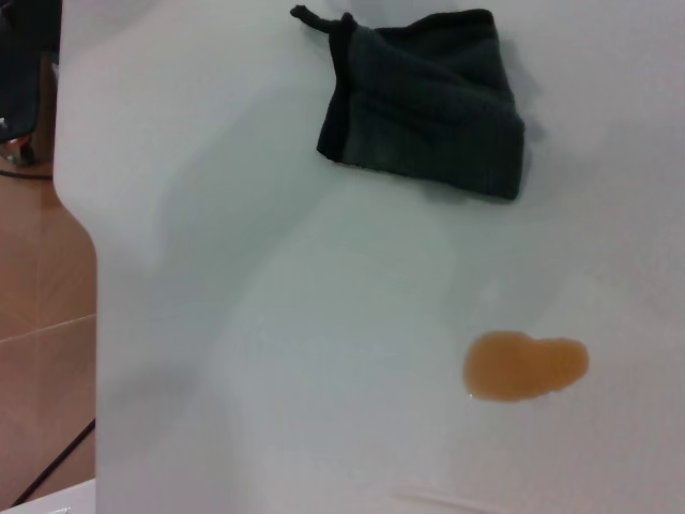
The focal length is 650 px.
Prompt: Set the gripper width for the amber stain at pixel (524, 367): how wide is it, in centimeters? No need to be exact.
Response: 3

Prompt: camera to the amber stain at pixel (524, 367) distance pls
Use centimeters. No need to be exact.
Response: 28

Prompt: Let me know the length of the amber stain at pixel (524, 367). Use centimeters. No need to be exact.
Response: 5

